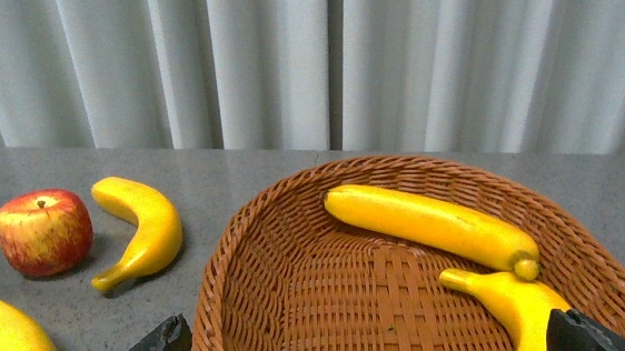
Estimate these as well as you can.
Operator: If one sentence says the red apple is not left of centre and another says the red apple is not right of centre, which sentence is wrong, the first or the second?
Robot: the first
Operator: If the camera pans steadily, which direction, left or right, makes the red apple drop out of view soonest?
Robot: right
